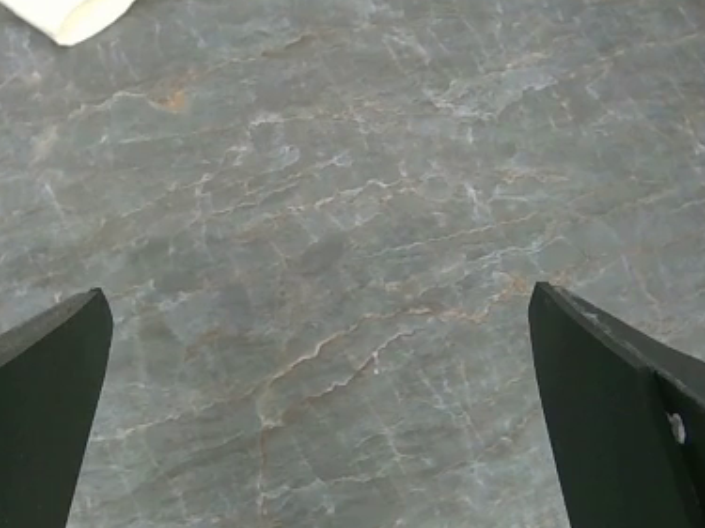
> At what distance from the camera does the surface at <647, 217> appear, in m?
0.488 meters
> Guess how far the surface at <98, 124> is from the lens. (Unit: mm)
422 millimeters
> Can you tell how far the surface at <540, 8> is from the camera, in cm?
53.3 centimeters
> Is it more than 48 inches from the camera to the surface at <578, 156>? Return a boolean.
false
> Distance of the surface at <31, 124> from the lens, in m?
0.413 meters
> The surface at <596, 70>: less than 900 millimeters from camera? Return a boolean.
true
